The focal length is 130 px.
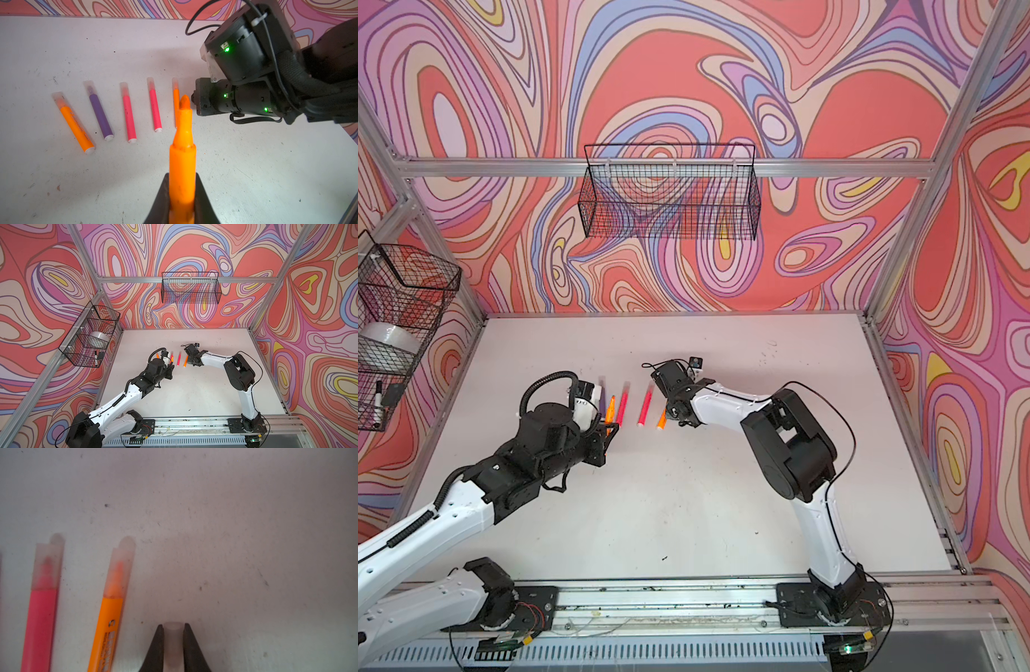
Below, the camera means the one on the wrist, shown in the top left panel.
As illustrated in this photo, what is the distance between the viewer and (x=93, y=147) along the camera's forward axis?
0.726 feet

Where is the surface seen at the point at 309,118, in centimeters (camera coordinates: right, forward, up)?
(13.2, 12.8, -0.9)

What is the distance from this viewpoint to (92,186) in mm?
204

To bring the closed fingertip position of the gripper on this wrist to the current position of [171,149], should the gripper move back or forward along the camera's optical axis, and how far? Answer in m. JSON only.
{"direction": "back", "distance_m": 0.027}

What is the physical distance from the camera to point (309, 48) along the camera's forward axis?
0.470 feet

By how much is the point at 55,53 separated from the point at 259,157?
1.770ft

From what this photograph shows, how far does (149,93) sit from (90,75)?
5.40 inches

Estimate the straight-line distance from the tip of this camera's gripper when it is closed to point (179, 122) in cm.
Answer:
5.3

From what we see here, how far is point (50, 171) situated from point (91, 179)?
0.062 meters

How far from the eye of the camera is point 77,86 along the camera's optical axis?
0.271 m

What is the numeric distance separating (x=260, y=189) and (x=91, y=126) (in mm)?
373

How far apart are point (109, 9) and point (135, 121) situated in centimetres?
38.2

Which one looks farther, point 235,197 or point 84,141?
point 235,197

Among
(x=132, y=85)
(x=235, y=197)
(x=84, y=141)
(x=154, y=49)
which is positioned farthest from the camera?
(x=154, y=49)

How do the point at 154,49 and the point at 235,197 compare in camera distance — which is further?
the point at 154,49

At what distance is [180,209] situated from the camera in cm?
6.7

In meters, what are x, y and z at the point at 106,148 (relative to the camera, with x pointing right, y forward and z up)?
(-0.137, 0.232, -0.067)

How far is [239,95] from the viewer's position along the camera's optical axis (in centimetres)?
17.9

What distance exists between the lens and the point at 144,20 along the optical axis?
43.5cm

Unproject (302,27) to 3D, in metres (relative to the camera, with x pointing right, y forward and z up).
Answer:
(0.518, 0.530, 0.325)

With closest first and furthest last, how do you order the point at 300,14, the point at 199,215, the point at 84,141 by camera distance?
the point at 199,215 → the point at 84,141 → the point at 300,14

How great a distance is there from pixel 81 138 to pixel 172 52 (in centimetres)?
31.4

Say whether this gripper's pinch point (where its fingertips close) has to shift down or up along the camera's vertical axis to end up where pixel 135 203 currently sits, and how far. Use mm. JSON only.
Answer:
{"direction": "down", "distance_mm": 94}

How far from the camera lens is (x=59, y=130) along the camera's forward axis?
0.227 meters

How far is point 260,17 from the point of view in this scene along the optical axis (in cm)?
11.0

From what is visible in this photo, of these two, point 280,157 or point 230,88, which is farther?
point 280,157

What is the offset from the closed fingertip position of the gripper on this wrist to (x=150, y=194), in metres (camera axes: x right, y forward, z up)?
(-0.052, 0.124, -0.086)
